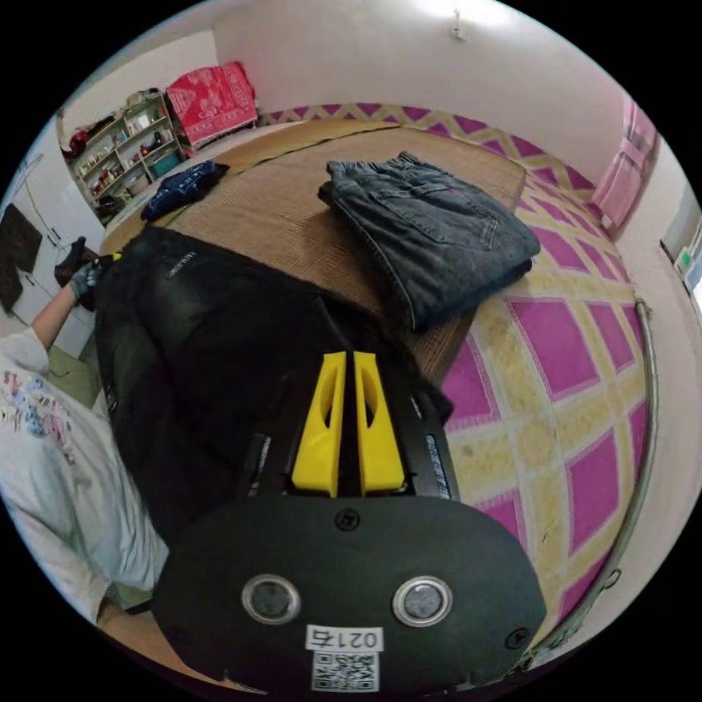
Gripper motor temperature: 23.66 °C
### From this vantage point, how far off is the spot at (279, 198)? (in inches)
That's 17.2 in.

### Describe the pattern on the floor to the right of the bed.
Purple diamonds with yellowish lattice bands

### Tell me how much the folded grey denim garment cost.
Can't tell from the photo

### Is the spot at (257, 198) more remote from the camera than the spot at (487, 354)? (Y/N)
Y

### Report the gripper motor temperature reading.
23.66 °C

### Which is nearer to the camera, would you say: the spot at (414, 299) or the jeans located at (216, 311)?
The spot at (414, 299).

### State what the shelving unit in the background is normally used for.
Storing and displaying items

